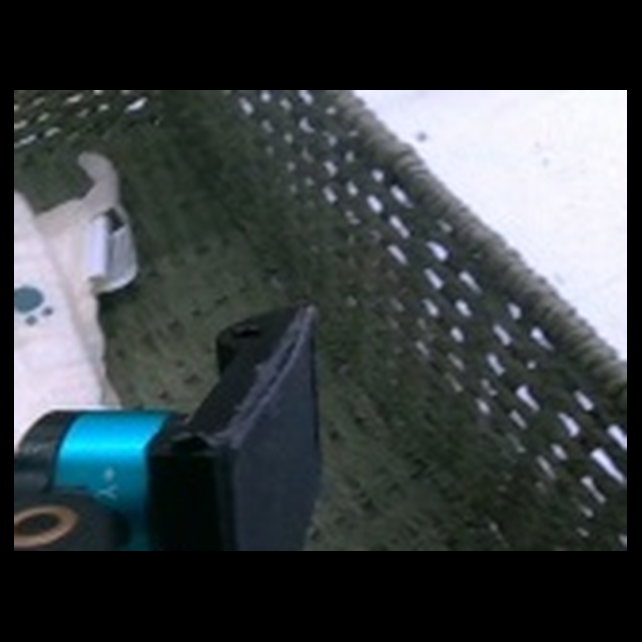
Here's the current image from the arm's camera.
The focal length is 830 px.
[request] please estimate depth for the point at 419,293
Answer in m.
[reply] 0.215 metres
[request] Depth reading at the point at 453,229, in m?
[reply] 0.185 metres
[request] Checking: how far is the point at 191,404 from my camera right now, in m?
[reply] 0.289 metres
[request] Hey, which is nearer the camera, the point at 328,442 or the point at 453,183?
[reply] the point at 328,442
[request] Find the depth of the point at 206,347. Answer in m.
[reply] 0.303 metres
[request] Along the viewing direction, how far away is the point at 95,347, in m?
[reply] 0.284 metres
